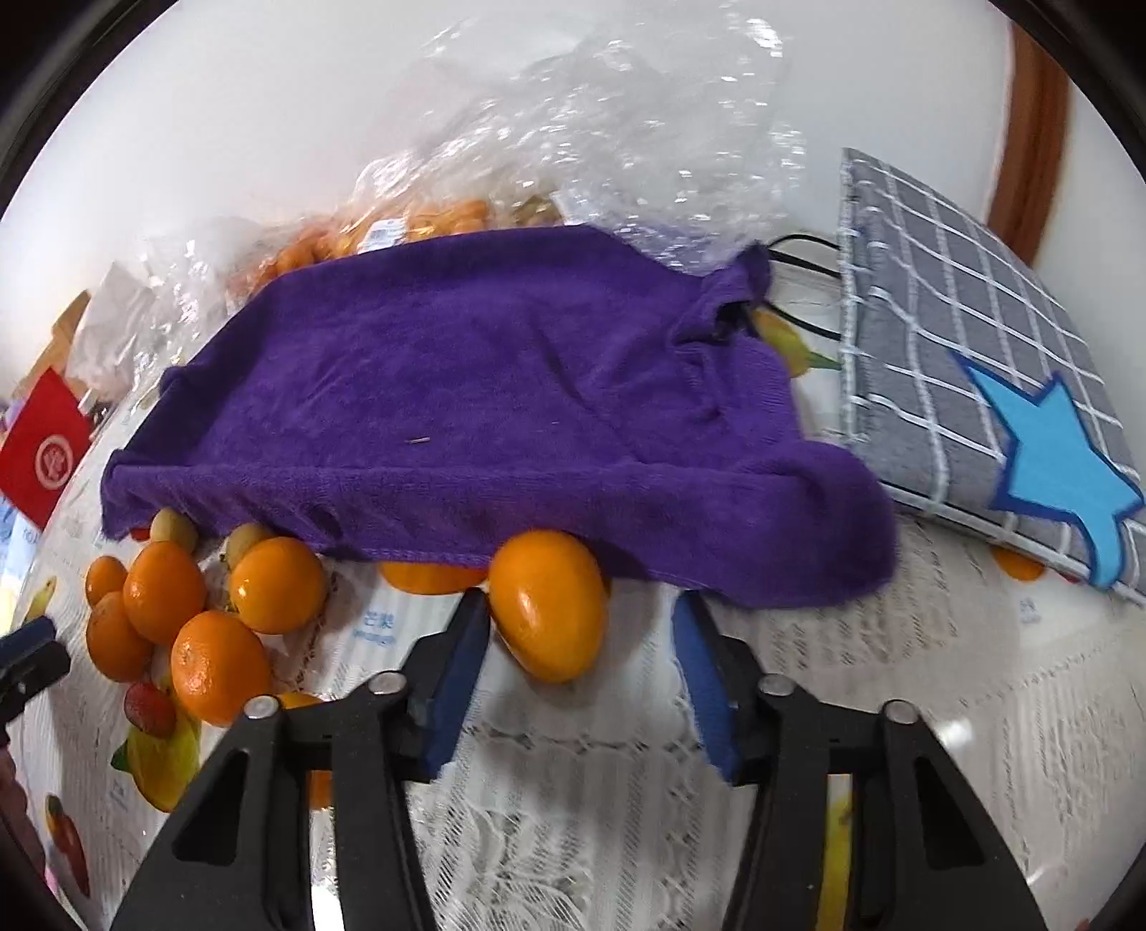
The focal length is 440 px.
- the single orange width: 3.1 cm.
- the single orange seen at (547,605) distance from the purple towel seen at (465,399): 11.5 cm.
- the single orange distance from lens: 10.5 cm.
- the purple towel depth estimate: 18.7 cm.
